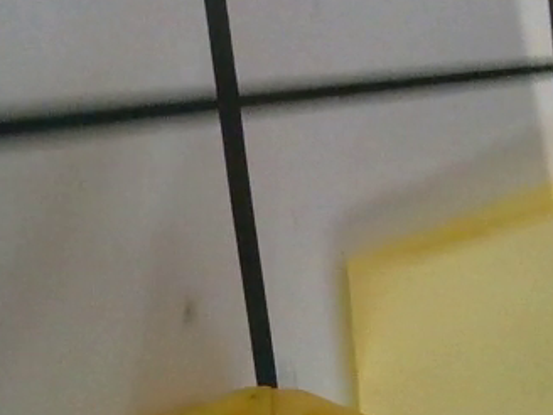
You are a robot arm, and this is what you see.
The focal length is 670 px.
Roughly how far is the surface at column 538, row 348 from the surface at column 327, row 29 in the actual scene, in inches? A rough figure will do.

4 in

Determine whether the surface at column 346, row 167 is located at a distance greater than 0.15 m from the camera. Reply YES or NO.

NO

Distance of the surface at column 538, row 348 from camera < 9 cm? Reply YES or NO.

NO

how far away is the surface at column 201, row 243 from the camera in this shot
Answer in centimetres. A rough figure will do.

9 cm

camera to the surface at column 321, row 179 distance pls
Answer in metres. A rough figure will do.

0.11 m

